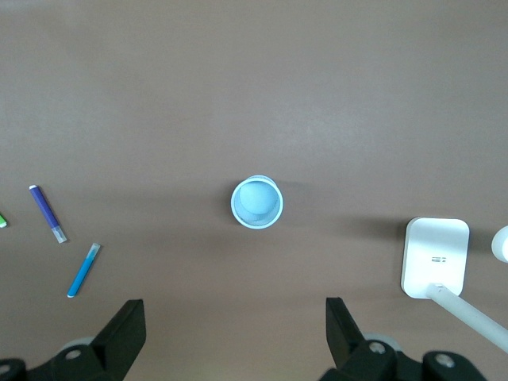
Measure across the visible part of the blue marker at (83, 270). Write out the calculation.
Physical span ≈ 13.0 cm
Edge pixels: (70, 297), (97, 244)
Apparent span = √((97 - 70)² + (297 - 244)²) = 59 px
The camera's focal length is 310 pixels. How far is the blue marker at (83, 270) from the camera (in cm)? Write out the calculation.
Distance from the camera = focal length × physical span / apparent span = 310 × 13.0 / 59 = 68.3 cm
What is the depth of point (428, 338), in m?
0.646
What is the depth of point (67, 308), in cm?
67.0
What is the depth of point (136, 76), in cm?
60.5
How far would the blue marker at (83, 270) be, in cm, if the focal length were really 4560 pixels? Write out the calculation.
Distance from the camera = focal length × physical span / apparent span = 4560 × 13.0 / 59 = 1004.7 cm
